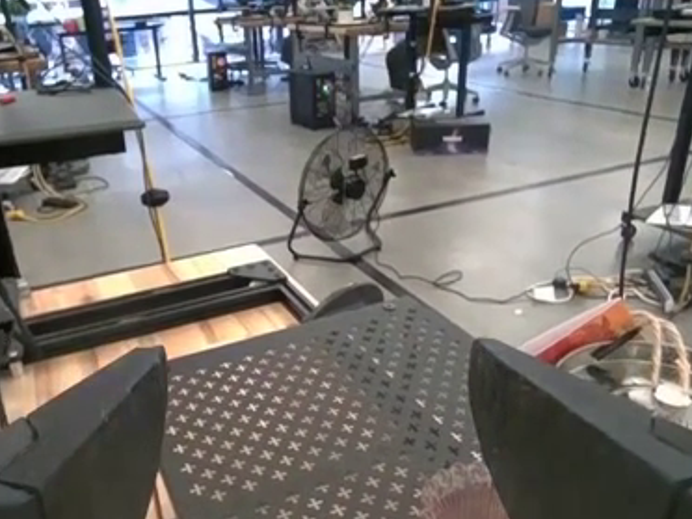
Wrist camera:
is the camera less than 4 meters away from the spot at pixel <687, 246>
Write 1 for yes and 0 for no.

1

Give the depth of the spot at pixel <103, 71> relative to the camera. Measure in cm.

147.4 centimeters.

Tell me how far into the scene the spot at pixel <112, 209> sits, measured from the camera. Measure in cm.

353.3 centimeters.

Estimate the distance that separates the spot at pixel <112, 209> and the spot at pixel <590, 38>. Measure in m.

4.618 meters.

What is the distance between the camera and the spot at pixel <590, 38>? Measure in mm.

5824 millimeters.

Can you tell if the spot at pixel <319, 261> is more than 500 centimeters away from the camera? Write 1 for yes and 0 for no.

0

